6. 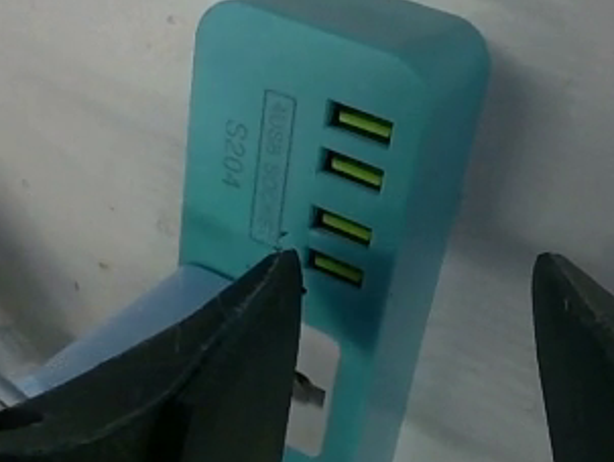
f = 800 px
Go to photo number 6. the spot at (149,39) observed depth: 7.7 in
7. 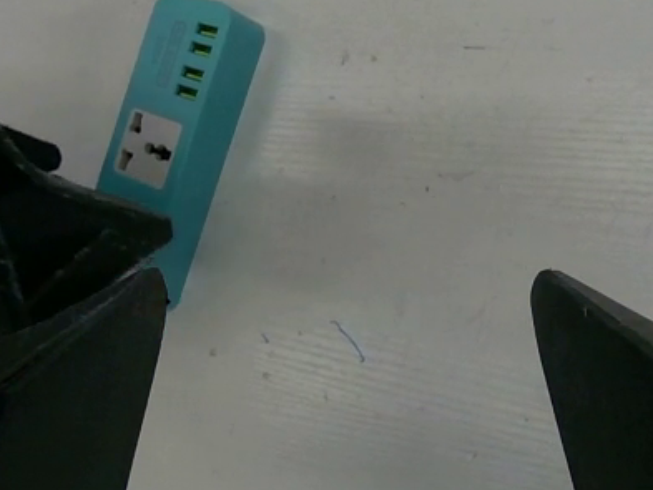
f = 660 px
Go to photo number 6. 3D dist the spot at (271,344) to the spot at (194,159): 2.1 in
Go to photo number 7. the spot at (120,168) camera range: 12.9 in
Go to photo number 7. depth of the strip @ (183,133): 12.2 in
